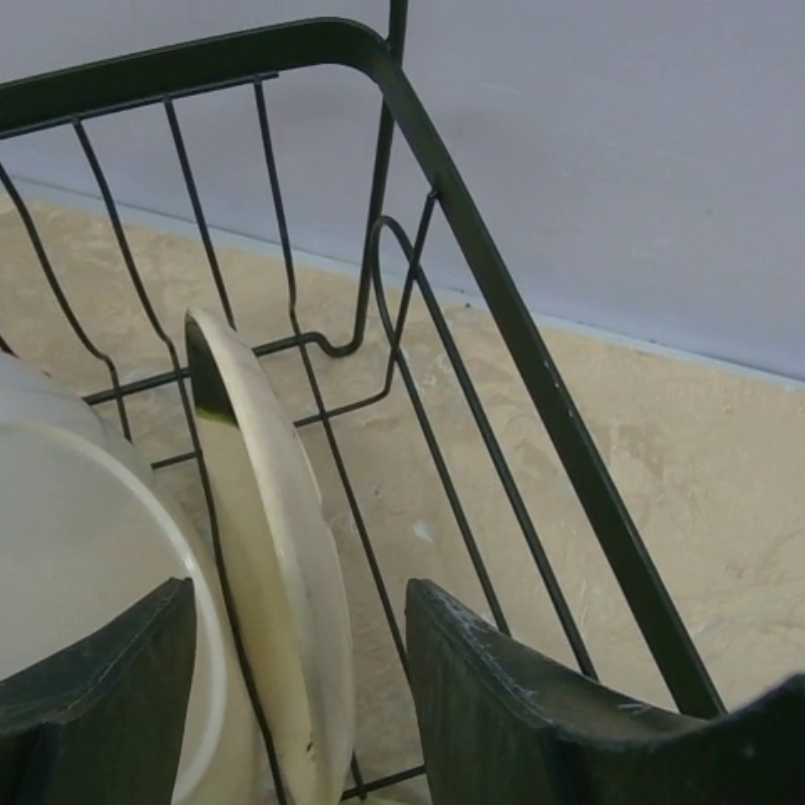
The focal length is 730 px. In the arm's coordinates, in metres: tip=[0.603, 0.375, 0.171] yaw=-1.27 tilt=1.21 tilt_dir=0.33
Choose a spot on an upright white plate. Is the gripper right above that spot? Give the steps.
Upright white plate: pixel (267, 487)
Where the gripper would land: (299, 595)
Error right in the image ≈ -0.007 m
Error up in the image ≈ 0.022 m
Image right, in the arm's axes = (cos(yaw), sin(yaw)) = (cos(-1.27), sin(-1.27)) = (0.296, -0.955)
Image up, in the arm's axes = (-sin(yaw), cos(yaw)) = (0.955, 0.296)
Move = error right × image right + error up × image up = -0.007 × (0.296, -0.955) + 0.022 × (0.955, 0.296) = (0.019, 0.013) m
Goal = tip + move = (0.603, 0.375) + (0.019, 0.013) = (0.622, 0.388) m
Distance to move = √(0.019² + 0.013²) = 0.023 m
Lined up (within 0.02 m)? 0.023 ≥ 0.02, so no
